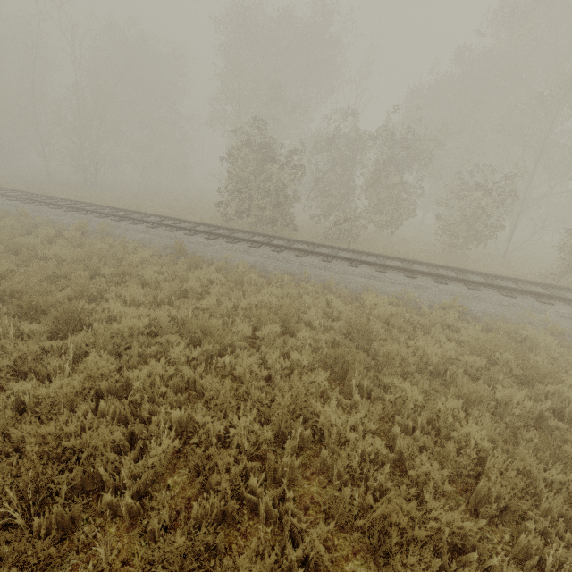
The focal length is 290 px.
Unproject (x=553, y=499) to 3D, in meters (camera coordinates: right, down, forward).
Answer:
(3.39, 2.70, 3.62)

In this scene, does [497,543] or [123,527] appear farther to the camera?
[497,543]

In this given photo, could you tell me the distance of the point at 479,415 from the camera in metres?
4.60

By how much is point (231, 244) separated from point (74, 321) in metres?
6.49

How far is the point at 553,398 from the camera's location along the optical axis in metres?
5.12

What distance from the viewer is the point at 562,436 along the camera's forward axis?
4223mm

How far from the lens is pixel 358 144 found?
56.2ft

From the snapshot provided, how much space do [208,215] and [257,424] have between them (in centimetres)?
1799

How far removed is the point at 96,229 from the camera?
1213cm

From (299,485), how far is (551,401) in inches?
187

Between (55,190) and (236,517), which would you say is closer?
(236,517)

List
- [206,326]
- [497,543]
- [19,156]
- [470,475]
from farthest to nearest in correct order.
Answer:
[19,156] → [206,326] → [470,475] → [497,543]

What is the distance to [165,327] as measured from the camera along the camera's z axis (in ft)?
19.2

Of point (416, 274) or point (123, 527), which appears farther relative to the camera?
point (416, 274)

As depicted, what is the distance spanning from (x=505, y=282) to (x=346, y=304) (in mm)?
6710

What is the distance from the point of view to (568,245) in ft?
40.1

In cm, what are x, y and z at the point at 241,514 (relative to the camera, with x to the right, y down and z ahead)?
(-45, 230, 288)

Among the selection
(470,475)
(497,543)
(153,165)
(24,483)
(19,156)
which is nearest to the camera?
(24,483)

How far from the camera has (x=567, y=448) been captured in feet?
12.4

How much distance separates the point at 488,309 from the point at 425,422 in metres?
5.69

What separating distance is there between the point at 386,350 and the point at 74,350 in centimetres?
574

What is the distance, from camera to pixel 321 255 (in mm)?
11031

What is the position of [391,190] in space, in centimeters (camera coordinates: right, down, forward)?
(593, -532, 1600)
